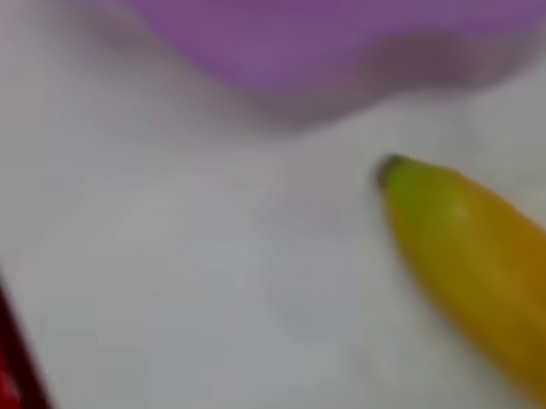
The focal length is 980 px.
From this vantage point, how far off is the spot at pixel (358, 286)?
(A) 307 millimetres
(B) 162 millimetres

A

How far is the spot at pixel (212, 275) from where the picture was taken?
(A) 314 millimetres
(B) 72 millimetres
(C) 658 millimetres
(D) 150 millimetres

A

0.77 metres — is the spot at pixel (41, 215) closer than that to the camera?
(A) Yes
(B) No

A

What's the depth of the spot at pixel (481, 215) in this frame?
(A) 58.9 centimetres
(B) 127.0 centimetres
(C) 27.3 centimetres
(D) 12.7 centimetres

C

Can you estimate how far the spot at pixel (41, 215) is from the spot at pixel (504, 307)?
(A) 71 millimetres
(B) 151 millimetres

B

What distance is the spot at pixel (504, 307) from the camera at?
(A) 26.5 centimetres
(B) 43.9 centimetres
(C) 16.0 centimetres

A

